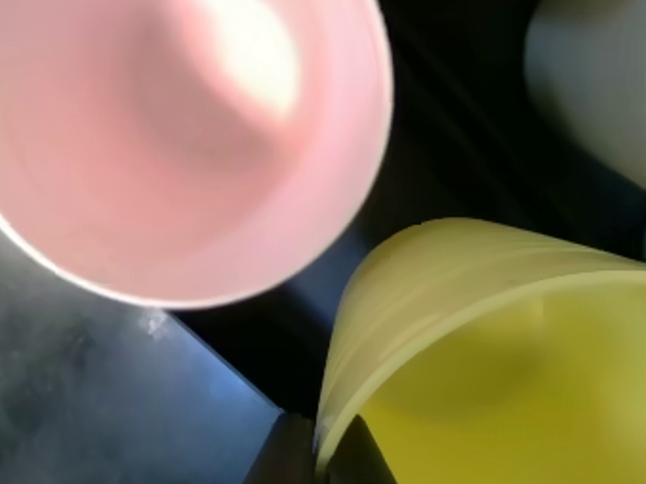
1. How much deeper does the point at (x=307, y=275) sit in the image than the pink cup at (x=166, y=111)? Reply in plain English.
Estimated 5 centimeters.
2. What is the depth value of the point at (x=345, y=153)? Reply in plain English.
Close to 12 centimeters.
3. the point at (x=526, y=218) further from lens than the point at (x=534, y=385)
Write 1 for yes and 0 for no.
1
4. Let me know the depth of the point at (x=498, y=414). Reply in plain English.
Depth: 16 centimeters.
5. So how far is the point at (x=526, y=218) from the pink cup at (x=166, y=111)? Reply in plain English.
My estimate is 12 centimeters.
